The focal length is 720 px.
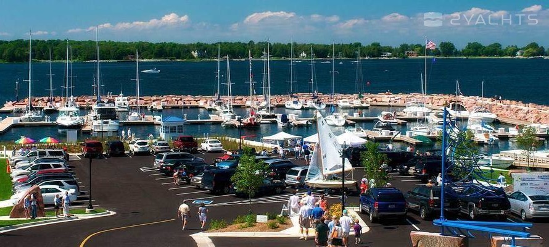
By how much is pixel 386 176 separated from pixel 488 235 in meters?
16.8

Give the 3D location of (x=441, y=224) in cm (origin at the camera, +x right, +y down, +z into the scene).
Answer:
(433, 262, 1875)

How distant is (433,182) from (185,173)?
568 inches

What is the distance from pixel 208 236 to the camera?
27766mm

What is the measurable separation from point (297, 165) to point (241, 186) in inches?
461

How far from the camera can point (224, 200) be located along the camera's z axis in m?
37.2

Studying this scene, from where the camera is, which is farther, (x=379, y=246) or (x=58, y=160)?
(x=58, y=160)

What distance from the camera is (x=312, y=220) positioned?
1100 inches

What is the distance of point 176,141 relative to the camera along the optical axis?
58812mm

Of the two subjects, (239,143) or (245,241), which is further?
(239,143)

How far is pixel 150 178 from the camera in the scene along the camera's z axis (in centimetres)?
4509

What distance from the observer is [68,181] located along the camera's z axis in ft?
124

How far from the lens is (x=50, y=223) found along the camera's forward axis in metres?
30.9

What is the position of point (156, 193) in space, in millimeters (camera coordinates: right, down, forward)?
(-6479, 3840, 39625)

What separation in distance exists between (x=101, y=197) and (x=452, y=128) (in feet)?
64.3

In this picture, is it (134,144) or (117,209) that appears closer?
(117,209)

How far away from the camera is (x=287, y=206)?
1277 inches

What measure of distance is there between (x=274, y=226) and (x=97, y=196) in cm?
1357

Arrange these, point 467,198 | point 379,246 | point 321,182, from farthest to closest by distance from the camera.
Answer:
point 321,182 > point 467,198 > point 379,246

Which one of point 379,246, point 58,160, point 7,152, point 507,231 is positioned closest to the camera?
point 507,231

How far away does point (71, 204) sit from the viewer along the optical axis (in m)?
36.6

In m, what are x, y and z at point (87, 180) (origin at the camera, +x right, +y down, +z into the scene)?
(-11.35, 3.46, 43.78)

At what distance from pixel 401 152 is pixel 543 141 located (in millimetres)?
33941
